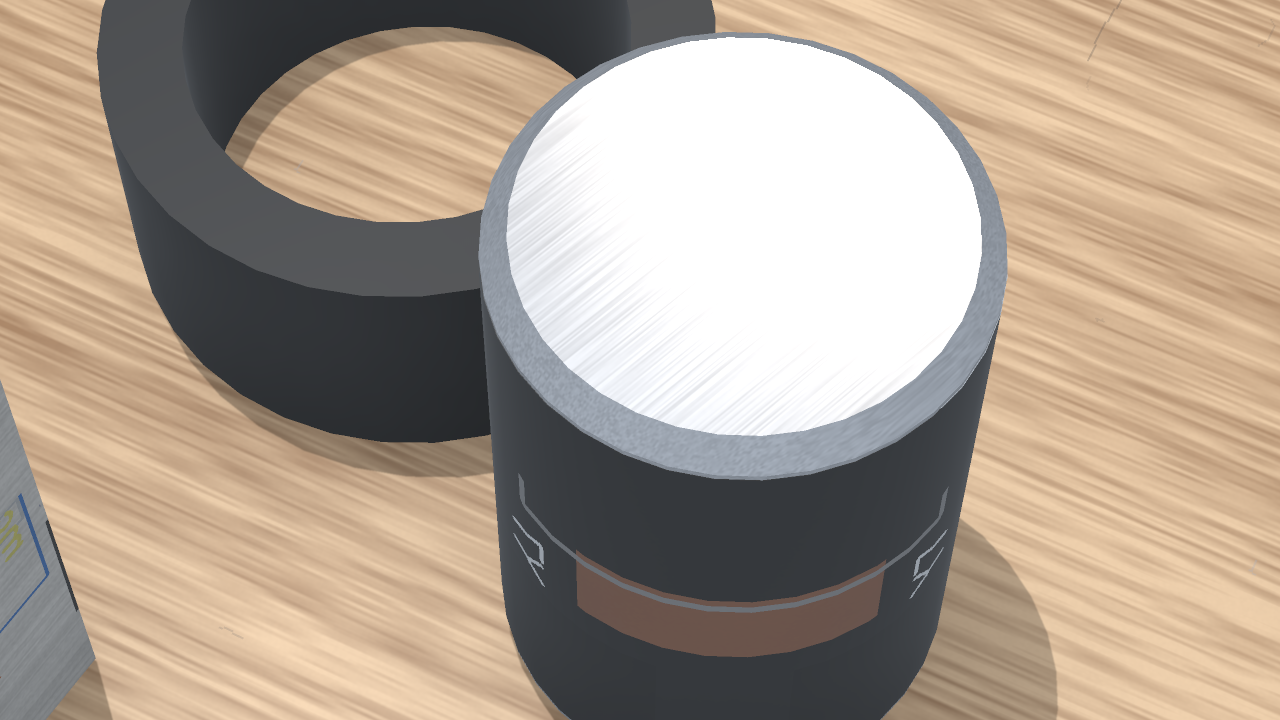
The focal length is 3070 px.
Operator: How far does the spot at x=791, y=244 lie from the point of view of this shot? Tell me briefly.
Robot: The camera is 0.424 m from the spot at x=791, y=244.
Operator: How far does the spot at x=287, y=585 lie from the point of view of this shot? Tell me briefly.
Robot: The camera is 0.520 m from the spot at x=287, y=585.
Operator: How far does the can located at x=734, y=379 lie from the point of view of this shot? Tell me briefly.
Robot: The camera is 0.413 m from the can located at x=734, y=379.
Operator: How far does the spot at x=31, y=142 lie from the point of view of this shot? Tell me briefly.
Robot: The camera is 0.566 m from the spot at x=31, y=142.
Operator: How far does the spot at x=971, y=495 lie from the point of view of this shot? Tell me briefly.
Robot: The camera is 0.529 m from the spot at x=971, y=495.
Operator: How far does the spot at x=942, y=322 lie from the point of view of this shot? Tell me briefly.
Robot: The camera is 0.418 m from the spot at x=942, y=322.
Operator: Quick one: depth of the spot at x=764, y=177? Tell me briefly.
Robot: Close to 0.430 m.
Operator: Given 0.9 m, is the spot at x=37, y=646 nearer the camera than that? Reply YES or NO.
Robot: YES.
